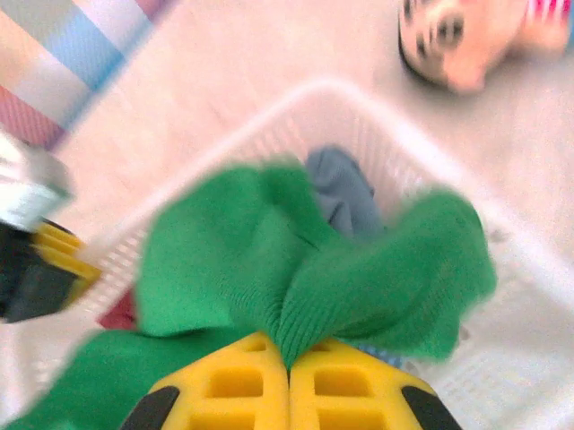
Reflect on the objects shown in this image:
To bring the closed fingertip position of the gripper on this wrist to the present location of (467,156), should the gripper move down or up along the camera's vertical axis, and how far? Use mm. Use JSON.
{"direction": "up", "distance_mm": 91}

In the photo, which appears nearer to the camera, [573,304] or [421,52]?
[573,304]

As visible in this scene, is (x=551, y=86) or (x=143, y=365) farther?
(x=551, y=86)

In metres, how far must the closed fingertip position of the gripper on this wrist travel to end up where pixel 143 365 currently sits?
0.152

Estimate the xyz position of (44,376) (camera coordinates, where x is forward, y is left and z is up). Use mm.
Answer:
(285, 195, -131)

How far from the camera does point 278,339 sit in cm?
7.8

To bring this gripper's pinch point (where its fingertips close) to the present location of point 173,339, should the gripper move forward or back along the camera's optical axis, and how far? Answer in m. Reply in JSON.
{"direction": "forward", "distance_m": 0.116}

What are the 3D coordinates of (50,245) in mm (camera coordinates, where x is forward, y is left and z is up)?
(270, 179, -22)

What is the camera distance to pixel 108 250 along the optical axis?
296mm

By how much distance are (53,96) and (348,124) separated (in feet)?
1.801

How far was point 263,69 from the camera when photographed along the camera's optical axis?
46.6 centimetres

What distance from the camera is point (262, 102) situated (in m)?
0.443

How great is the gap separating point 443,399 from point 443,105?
0.271 meters

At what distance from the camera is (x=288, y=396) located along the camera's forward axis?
0.061 m

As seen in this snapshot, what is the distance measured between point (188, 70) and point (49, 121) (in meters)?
0.277

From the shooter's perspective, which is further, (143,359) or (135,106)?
(135,106)

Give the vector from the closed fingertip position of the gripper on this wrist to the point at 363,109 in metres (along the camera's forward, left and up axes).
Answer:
(0.168, -0.059, 0.114)

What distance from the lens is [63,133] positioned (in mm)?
624

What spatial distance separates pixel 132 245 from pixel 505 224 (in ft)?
1.046

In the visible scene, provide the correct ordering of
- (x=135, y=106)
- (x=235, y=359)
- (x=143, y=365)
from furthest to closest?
(x=135, y=106) → (x=143, y=365) → (x=235, y=359)

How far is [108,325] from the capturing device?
289 millimetres

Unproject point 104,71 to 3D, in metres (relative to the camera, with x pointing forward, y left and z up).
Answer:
(0.639, 0.326, 0.266)

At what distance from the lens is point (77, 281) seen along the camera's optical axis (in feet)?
0.888

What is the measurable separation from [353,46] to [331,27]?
52 millimetres

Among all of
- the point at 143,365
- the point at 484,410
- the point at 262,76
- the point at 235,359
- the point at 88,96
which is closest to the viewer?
the point at 235,359

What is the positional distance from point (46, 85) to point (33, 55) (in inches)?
1.84

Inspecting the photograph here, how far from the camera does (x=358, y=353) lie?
0.075 m
